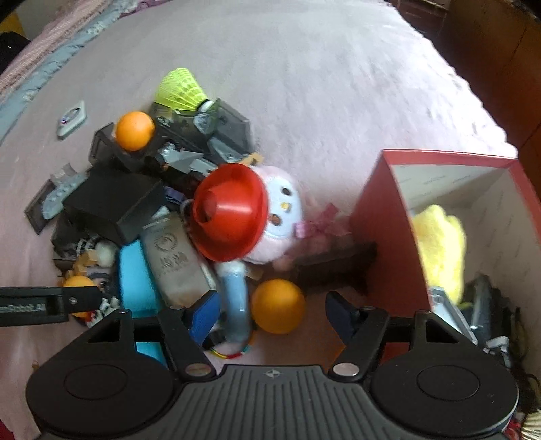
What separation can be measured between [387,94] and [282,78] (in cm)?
16.2

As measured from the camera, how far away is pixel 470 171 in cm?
16.6

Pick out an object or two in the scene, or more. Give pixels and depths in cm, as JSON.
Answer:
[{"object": "red box", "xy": [382, 216], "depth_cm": 15.5}, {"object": "blue flat case", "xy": [135, 281], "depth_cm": 17.2}, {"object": "silver packet", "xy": [175, 260], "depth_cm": 17.7}, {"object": "yellow-green shuttlecock", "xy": [181, 89], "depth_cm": 25.5}, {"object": "red cone-shaped hat", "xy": [230, 211], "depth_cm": 15.7}, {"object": "yellow plush", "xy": [439, 243], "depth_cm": 16.6}]

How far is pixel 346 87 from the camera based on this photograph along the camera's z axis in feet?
1.040

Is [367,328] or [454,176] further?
[454,176]

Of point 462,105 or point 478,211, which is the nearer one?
point 478,211

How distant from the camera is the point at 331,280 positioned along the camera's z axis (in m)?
0.191

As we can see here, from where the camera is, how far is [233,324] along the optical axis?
0.543 feet

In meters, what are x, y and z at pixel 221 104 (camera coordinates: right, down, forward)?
(-0.055, -0.140, 0.238)

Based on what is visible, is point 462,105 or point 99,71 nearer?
point 462,105

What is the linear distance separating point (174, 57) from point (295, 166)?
375 mm

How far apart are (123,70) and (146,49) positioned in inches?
3.85

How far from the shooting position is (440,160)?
0.152 m

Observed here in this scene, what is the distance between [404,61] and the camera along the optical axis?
14.79 inches

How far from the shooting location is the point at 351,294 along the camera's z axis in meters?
0.198

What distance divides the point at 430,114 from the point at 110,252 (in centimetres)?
45.2

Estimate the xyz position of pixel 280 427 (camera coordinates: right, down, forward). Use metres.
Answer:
(0.001, 0.037, 0.039)

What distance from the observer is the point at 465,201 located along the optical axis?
8.52 inches
